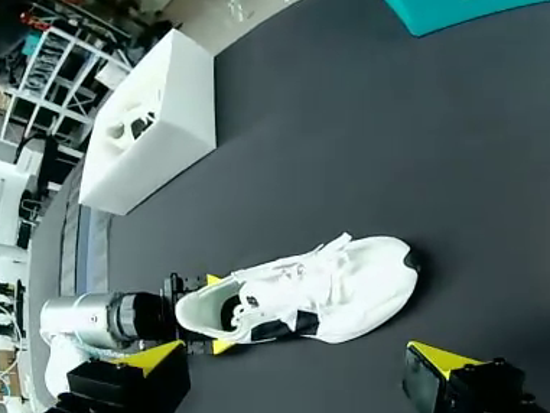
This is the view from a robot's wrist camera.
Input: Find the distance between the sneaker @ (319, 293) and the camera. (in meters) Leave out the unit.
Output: 0.289
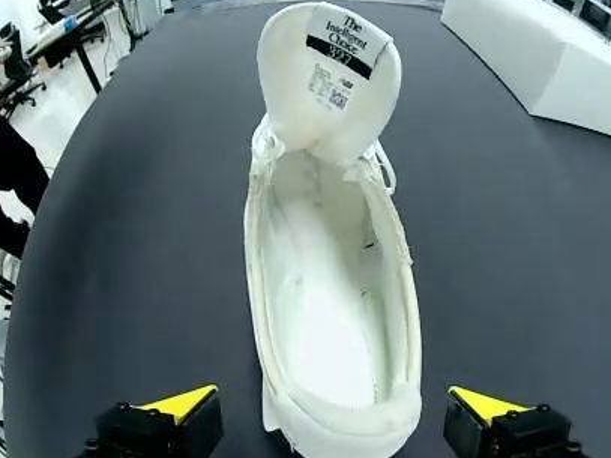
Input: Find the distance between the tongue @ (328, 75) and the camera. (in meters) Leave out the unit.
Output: 0.146
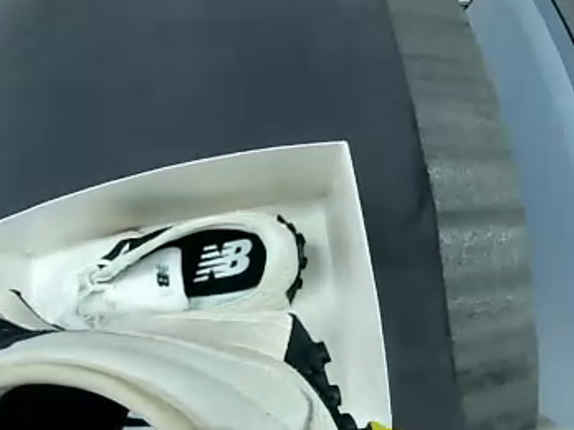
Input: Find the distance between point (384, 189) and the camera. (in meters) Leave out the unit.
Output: 0.359
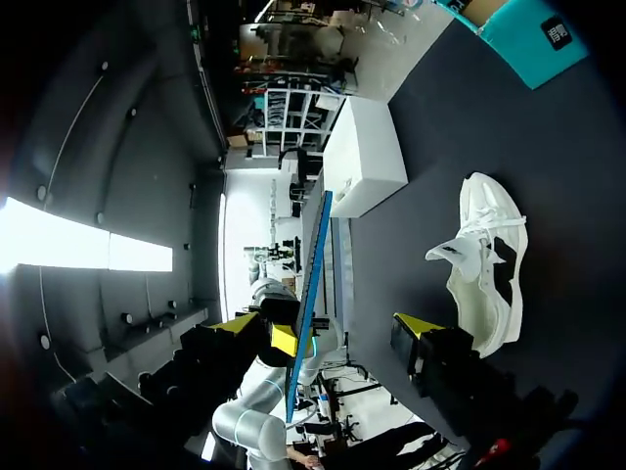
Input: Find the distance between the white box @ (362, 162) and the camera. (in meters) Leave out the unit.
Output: 0.481
